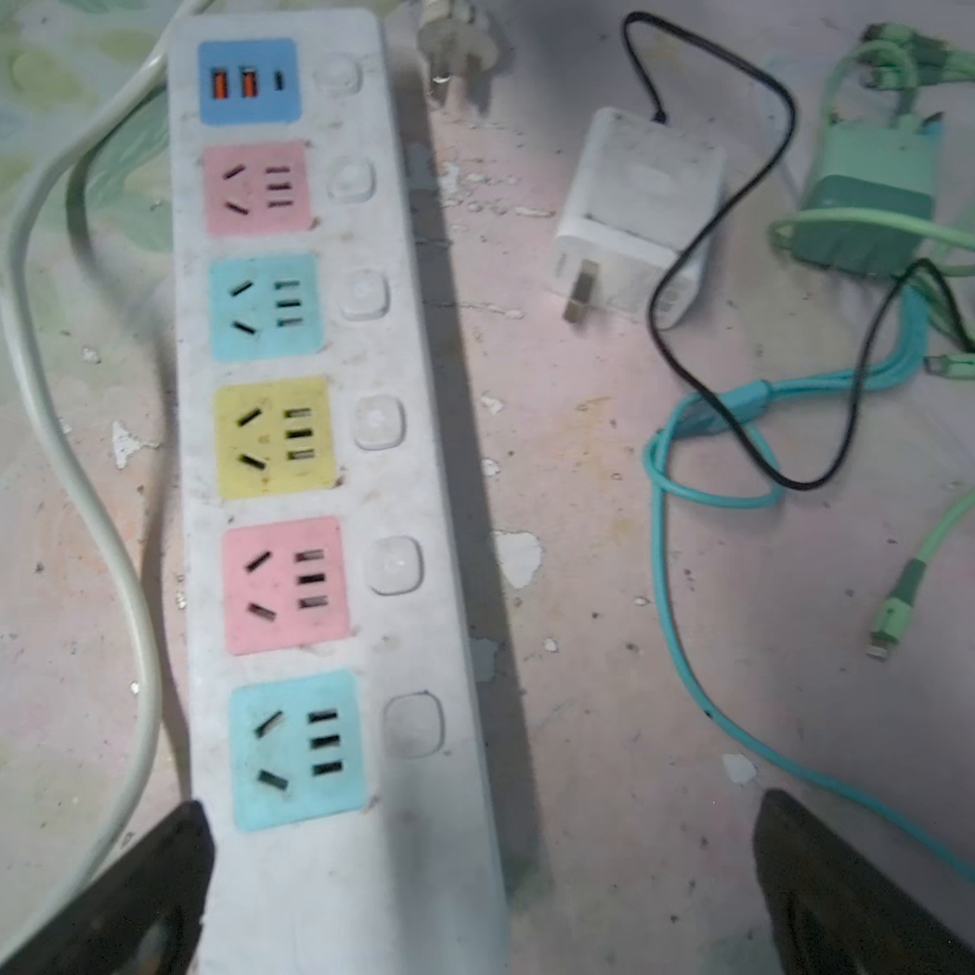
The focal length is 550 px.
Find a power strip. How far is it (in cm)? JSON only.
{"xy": [340, 777], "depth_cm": 14.8}
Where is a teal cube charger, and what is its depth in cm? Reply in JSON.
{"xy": [876, 171], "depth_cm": 20.6}
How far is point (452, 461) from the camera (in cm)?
20.1
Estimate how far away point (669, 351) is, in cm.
21.5
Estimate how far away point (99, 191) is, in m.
0.21
